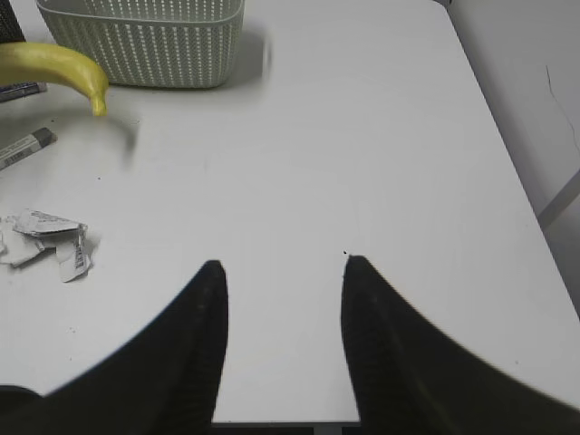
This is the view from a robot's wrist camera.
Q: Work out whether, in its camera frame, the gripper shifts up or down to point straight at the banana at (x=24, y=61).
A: Up
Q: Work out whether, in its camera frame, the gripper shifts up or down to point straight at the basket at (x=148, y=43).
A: Up
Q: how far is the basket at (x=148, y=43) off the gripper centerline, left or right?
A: 13.3 cm to the left
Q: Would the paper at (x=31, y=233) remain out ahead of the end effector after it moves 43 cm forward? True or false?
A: False
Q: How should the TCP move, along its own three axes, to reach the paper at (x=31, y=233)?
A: 20.3 cm to the left, then 10.1 cm down, then 22.5 cm forward
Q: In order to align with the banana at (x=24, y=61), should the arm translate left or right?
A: Left
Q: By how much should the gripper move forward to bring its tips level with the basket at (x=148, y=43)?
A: Roughly 38.0 cm
